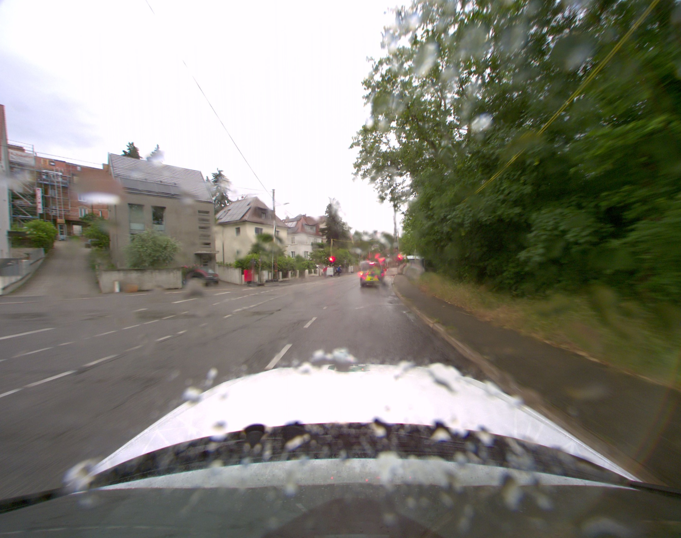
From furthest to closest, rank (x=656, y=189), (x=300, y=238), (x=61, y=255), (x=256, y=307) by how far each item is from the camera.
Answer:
1. (x=300, y=238)
2. (x=61, y=255)
3. (x=256, y=307)
4. (x=656, y=189)

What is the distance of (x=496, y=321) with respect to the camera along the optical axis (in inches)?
233

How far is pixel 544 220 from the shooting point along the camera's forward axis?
5.48 meters

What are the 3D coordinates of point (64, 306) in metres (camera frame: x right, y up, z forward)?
(-11.53, -1.58, 10.46)

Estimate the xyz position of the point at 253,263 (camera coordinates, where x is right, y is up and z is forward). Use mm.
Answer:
(-7360, 319, 20456)

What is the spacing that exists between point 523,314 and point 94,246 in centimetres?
4349

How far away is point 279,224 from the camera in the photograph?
1642 inches

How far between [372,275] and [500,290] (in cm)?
1028

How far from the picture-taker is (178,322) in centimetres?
752

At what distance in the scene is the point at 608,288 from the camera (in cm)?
516

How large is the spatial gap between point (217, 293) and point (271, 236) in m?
25.8

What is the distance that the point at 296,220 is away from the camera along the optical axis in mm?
57727

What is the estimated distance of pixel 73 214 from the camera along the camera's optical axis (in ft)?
150

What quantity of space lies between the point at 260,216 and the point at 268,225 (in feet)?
5.78

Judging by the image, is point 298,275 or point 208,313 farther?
point 298,275

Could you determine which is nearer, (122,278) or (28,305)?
(28,305)

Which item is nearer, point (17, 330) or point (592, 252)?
point (592, 252)

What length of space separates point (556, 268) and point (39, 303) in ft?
64.7

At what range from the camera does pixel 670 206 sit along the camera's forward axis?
12.1 feet

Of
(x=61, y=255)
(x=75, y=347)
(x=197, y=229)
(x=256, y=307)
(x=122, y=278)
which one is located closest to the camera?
(x=75, y=347)

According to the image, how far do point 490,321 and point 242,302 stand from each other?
9.79 m

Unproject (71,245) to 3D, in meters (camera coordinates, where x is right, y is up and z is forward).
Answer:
(-42.09, 3.36, 39.15)

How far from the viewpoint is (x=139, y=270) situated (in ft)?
55.4
